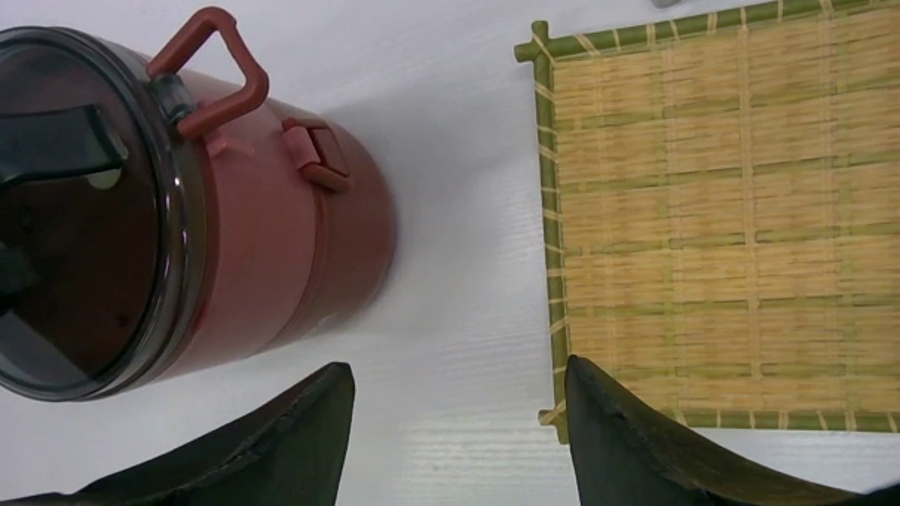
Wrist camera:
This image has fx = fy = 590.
What's the range from the camera to the lid near <80, 183> (inches)? Leave out the unit.
Answer: 8.2
Should the end effector go left or right so it's aligned with the lid near <80, 183>?
Answer: left
